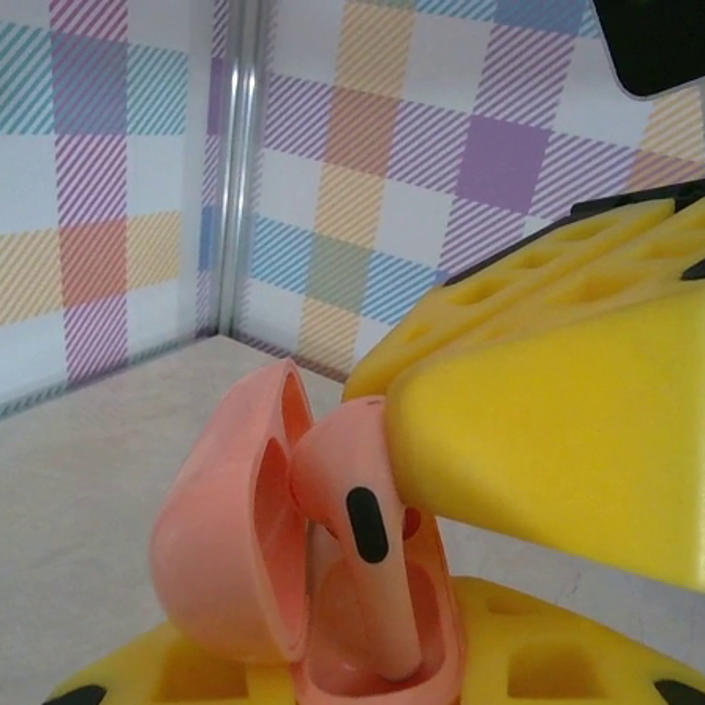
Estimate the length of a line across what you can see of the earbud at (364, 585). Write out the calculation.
Physical span ≈ 3.1 cm
Endpoints: (331, 414), (382, 678)
Span in the image = √((382 - 331)² + (678 - 414)²) = 269 px
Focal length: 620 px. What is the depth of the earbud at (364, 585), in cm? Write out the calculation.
Distance = focal length · physical span / span in the image = 620 · 3.1 / 269 = 7.1 cm
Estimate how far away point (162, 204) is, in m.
0.735
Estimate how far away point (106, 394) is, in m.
0.667
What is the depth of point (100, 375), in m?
0.734
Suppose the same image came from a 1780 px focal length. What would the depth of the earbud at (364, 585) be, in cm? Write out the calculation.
Distance = focal length · physical span / span in the image = 1780 · 3.1 / 269 = 20.5 cm
